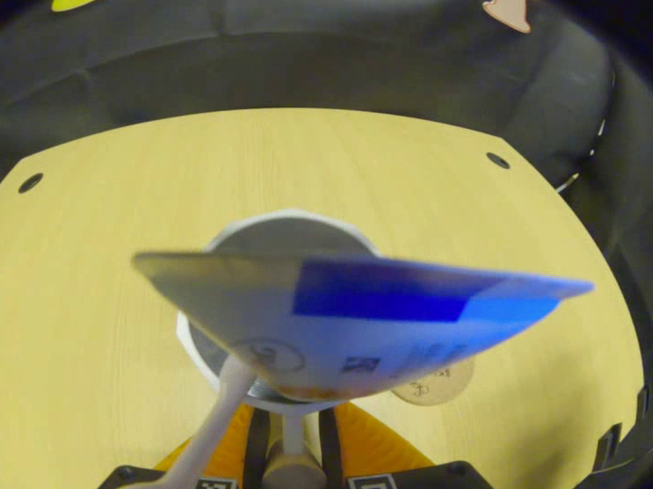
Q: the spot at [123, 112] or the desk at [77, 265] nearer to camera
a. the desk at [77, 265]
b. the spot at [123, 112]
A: a. the desk at [77, 265]
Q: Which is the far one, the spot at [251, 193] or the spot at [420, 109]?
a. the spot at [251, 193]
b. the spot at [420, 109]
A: b. the spot at [420, 109]
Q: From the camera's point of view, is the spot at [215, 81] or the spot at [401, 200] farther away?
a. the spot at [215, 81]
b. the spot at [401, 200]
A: a. the spot at [215, 81]
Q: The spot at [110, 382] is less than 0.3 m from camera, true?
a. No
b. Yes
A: b. Yes
